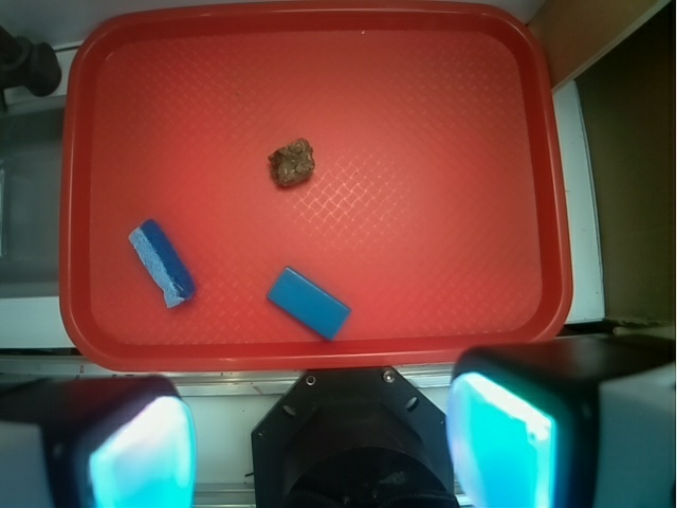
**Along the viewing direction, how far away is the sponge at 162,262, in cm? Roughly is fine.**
24 cm, roughly.

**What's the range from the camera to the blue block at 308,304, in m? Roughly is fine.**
Looks like 0.26 m.

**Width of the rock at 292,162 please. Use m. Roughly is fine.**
I'd estimate 0.03 m.

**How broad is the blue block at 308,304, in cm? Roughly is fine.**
About 3 cm.

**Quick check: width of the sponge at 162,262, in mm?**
Just about 23 mm.

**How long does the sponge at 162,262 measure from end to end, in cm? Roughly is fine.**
I'd say 6 cm.

